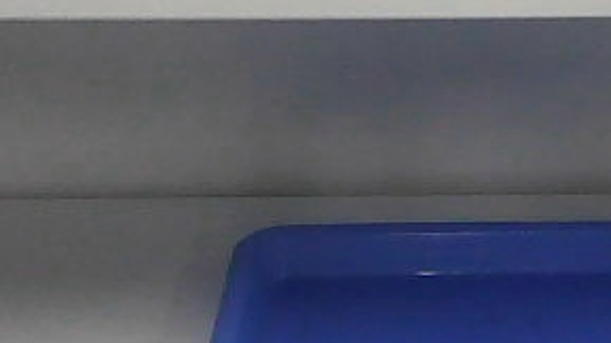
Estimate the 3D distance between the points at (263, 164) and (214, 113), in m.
0.058
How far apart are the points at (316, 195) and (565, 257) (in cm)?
22.5
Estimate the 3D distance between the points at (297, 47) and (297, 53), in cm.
0.5
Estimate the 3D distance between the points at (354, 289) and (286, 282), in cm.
4.8
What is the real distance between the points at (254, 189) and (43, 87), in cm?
18.2
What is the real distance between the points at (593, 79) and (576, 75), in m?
0.014
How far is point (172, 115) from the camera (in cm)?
82.5
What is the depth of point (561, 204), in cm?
83.3
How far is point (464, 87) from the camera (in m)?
0.831
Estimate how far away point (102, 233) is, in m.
0.784
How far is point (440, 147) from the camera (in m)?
0.852
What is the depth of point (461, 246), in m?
0.734
